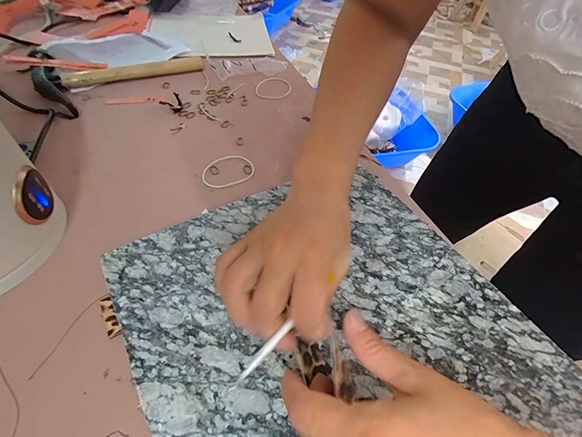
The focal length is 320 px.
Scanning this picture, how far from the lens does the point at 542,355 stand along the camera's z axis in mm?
260

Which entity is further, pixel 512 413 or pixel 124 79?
pixel 124 79

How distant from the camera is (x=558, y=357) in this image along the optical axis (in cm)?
25.9

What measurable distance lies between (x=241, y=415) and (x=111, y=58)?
1.876ft

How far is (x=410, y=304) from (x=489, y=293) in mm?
78

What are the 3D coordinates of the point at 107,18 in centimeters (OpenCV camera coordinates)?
(-36.7, -40.0, 63.3)

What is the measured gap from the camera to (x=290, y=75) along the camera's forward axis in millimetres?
536

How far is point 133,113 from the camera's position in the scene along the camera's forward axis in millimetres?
447

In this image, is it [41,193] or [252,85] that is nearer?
[41,193]

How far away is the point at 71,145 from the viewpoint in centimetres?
39.2

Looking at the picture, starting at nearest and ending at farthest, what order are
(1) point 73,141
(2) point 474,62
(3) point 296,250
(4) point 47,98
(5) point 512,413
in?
1. (3) point 296,250
2. (5) point 512,413
3. (1) point 73,141
4. (4) point 47,98
5. (2) point 474,62

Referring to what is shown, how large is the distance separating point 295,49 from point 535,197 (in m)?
1.912

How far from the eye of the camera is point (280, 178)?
1.288 feet

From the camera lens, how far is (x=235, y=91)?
495mm

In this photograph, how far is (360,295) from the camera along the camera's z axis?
28.2 centimetres

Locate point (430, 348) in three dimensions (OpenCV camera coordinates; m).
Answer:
(0.113, 0.106, 0.256)

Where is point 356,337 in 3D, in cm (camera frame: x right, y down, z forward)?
(4.1, 7.4, 19.8)

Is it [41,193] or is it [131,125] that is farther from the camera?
[131,125]

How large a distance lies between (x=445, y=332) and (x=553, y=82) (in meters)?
0.197

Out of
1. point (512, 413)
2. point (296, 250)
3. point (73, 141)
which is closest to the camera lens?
point (296, 250)

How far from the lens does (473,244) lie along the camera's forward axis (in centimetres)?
64.8

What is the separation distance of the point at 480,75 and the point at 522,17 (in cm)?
227.0

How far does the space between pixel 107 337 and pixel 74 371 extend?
30 mm
